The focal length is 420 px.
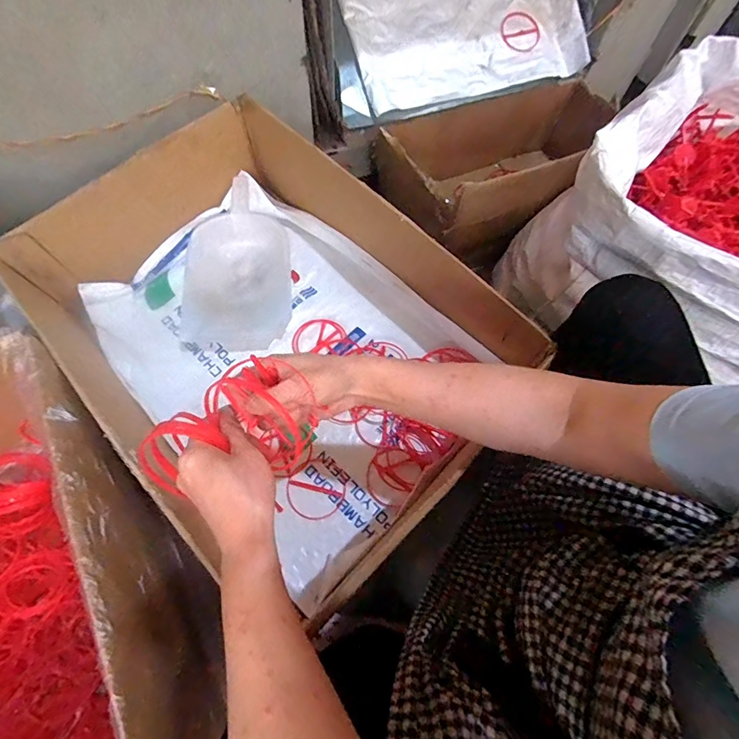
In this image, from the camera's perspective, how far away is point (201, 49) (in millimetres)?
632

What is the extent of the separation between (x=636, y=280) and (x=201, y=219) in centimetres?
64.9

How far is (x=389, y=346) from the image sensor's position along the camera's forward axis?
2.249ft

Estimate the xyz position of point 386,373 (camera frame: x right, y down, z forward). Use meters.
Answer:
(0.015, 0.003, 0.385)

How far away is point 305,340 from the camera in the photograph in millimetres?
698

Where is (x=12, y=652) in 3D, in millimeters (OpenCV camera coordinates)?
(-439, 347, 520)

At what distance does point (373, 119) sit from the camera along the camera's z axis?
0.808 metres

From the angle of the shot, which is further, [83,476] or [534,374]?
[83,476]

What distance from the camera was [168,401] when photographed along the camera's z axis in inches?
24.70

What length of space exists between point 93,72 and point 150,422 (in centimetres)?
51.3

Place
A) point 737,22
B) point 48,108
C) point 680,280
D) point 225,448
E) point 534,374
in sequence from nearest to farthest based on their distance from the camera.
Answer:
1. point 225,448
2. point 534,374
3. point 680,280
4. point 48,108
5. point 737,22

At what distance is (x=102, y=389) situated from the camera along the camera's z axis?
53.5 cm

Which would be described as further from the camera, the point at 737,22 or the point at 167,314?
the point at 737,22

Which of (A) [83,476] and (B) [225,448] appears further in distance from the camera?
(A) [83,476]

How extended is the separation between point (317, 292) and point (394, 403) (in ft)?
1.279

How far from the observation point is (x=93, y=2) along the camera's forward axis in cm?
55.3

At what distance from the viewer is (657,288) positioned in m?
0.445

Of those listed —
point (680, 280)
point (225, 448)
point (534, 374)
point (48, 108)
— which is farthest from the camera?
point (48, 108)

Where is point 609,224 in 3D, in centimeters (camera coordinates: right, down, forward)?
(29.6, -17.9, 52.0)

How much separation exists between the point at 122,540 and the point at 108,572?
40mm

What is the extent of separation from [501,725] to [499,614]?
10.1cm

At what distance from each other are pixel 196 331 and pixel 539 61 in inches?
33.81

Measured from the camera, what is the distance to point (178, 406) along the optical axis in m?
0.627
